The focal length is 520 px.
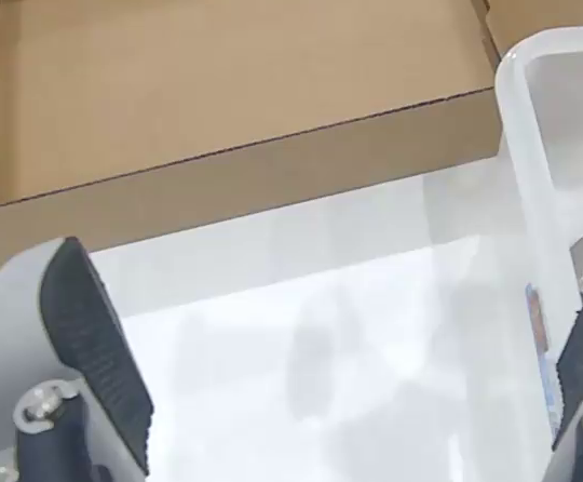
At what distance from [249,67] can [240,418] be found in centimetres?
19.0

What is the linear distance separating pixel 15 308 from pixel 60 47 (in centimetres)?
28.6

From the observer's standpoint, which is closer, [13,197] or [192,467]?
[192,467]

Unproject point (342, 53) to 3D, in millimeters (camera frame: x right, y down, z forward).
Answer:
(29, -105, 291)

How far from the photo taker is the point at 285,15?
12.05 inches

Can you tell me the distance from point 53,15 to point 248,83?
142 millimetres

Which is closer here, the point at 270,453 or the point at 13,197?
the point at 270,453

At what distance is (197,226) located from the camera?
0.887 feet

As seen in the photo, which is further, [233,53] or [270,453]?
[233,53]

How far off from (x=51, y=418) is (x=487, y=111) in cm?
19.3

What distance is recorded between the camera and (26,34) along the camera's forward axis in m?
0.329

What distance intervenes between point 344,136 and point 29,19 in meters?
0.243

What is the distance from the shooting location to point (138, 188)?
22.5cm

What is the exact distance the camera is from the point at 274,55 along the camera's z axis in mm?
298

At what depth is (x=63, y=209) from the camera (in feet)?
0.750

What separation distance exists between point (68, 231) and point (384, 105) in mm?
171

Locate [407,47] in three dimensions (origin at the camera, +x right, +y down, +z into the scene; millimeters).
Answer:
(64, -107, 286)

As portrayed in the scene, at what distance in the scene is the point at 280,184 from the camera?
244 mm

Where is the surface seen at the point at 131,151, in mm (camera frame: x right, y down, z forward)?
(-89, -50, 293)

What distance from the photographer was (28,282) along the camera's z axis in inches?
3.63

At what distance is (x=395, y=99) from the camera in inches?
10.82
